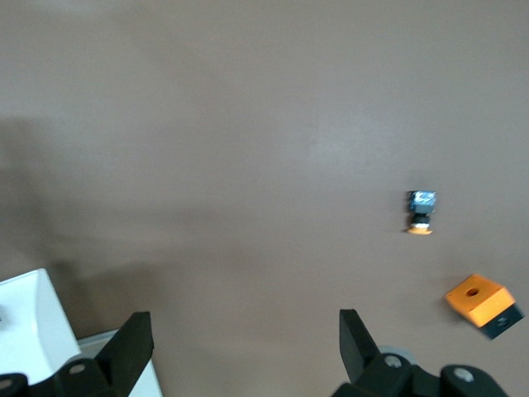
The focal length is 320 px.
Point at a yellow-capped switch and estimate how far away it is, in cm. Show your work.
Pixel: (480, 299)
Opposite edges: (467, 318), (506, 289)
Apparent size = sqrt((506 - 467)^2 + (318 - 289)^2) = 49 px
Actual size ≈ 8.0 cm
Distance from the camera = focal length * actual size / apparent size = 320 * 8.0 / 49 = 52.2 cm
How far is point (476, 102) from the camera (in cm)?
57.8
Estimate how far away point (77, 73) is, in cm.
56.1
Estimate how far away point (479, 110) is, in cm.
57.9
